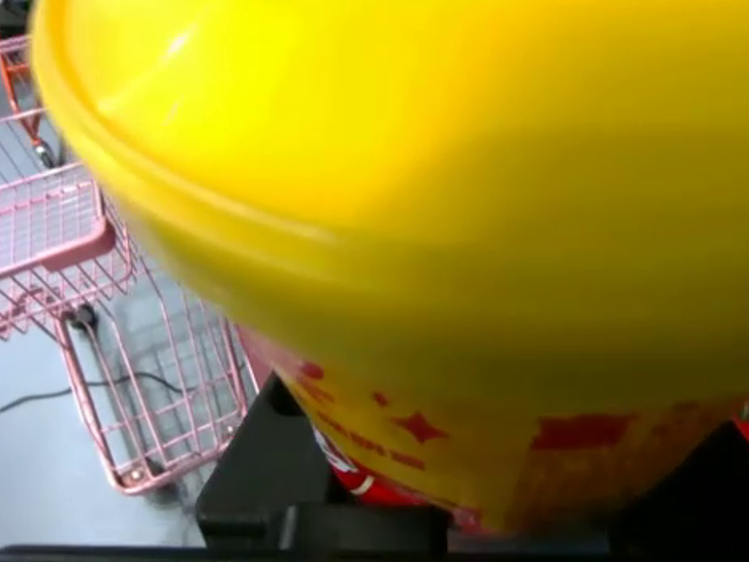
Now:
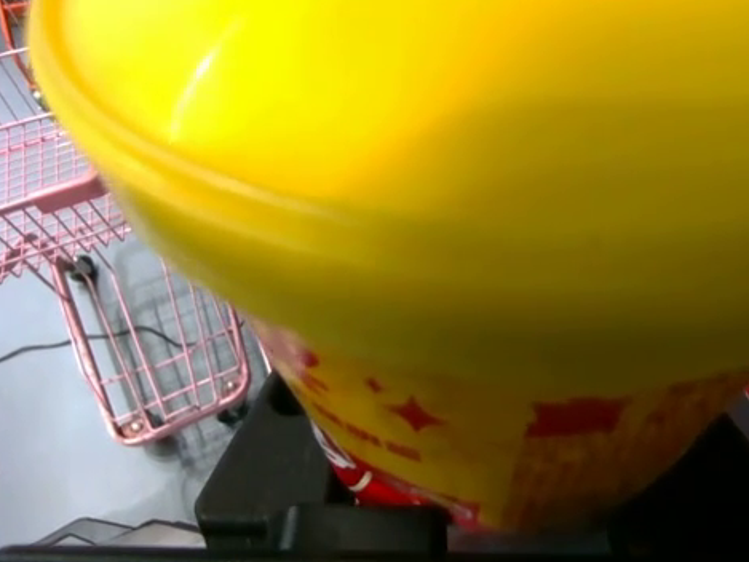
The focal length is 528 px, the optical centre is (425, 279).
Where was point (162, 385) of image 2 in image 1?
[162, 432]
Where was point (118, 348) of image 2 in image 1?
[119, 395]
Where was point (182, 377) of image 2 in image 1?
[183, 423]
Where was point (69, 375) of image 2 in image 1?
[69, 424]
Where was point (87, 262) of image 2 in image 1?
[88, 310]
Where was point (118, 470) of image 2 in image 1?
[119, 519]
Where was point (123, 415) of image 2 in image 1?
[124, 464]
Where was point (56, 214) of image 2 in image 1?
[62, 272]
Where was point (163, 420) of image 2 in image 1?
[164, 468]
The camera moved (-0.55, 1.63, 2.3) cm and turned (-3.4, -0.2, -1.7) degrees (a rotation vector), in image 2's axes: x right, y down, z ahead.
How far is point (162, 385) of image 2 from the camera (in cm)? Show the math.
Match in image 1: (162, 432)
Lens distortion: small
Corrected for the turn = (162, 432) rotated by (3.4, 0.2, 1.7) degrees = (164, 391)
Parallax in y = 391 - 385 = 6 px, too small to triangulate
Estimated depth ~ 127.0 cm
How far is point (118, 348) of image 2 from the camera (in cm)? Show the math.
Match in image 1: (119, 395)
Lens distortion: small
Corrected for the turn = (119, 395) rotated by (3.4, 0.2, 1.7) degrees = (122, 353)
Parallax in y = 353 - 348 = 5 px, too small to triangulate
Estimated depth ~ 132.1 cm
